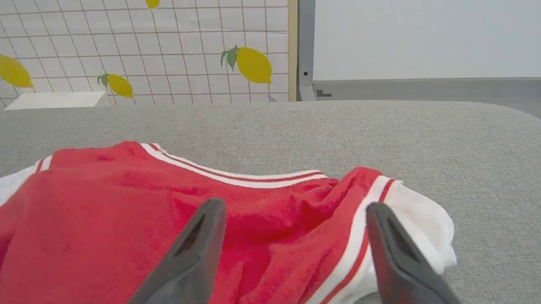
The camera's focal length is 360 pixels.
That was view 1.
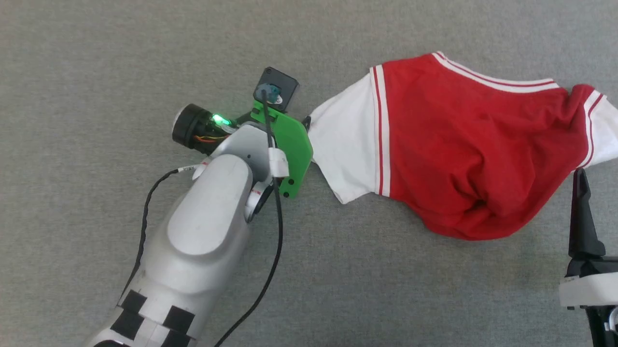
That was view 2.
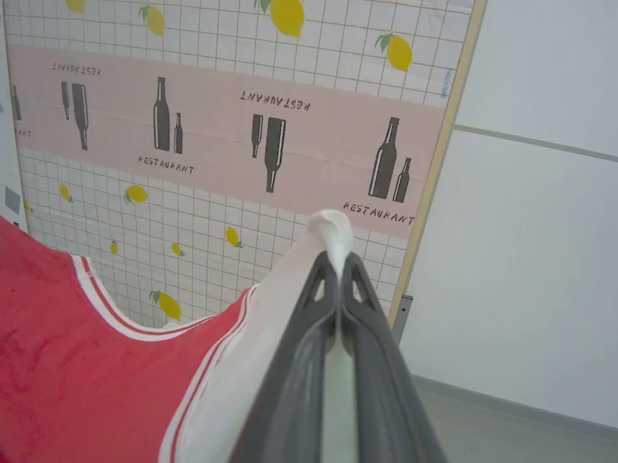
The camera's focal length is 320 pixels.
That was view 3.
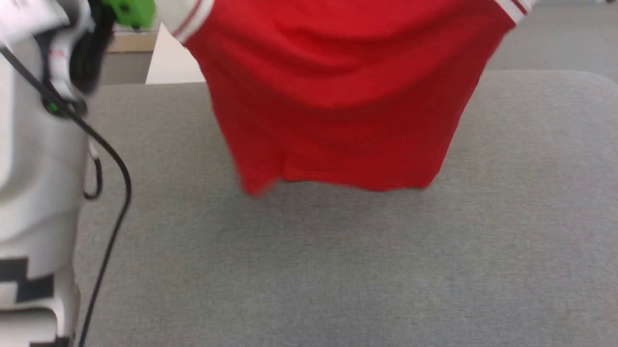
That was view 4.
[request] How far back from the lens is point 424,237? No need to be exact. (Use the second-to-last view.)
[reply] 920 millimetres or so.
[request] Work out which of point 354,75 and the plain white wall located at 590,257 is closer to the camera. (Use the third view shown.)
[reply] Going with point 354,75.
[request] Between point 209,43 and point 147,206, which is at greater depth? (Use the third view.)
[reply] Point 147,206 is further.
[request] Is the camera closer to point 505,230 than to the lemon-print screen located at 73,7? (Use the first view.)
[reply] Yes
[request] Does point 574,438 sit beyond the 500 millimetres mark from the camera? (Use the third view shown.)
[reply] Yes
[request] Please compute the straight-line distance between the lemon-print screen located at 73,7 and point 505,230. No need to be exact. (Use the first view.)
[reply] 884 millimetres or so.
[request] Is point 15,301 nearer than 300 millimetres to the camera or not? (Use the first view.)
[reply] Yes
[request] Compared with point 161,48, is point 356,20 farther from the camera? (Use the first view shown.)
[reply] Yes
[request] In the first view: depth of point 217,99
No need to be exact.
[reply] Roughly 906 millimetres from the viewpoint.
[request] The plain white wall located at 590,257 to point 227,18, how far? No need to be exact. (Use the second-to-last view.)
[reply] Approximately 1105 millimetres.
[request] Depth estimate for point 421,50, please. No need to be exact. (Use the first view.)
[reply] Depth: 1018 millimetres.
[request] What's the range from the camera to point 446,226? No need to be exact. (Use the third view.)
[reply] Depth: 893 millimetres.
